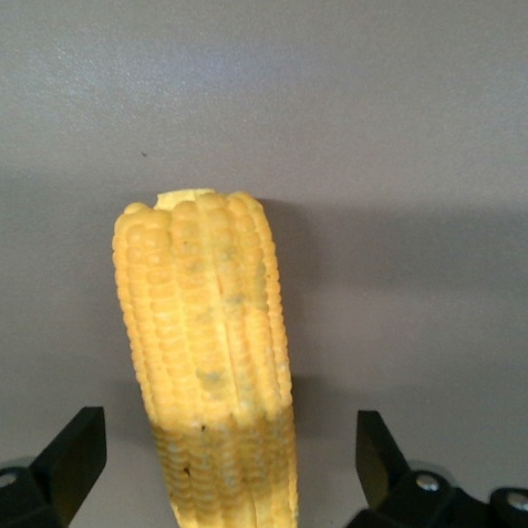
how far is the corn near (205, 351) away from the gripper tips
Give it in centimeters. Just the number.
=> 5.5
